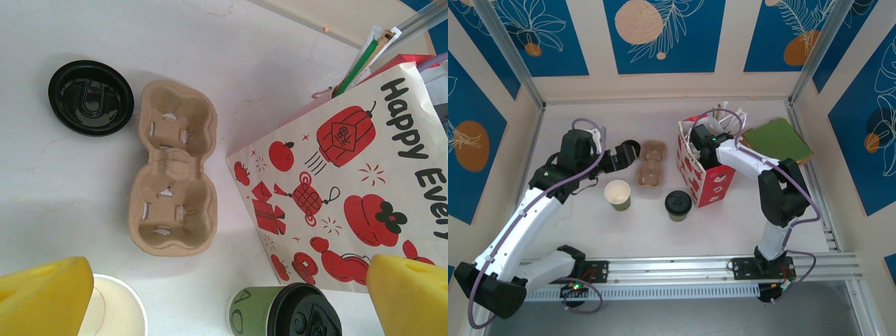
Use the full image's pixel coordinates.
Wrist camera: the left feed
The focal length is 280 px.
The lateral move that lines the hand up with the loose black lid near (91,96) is 163 millimetres to the left.
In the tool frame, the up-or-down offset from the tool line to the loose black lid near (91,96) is 6 millimetres up.
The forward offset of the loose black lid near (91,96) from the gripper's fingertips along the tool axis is 262 millimetres.
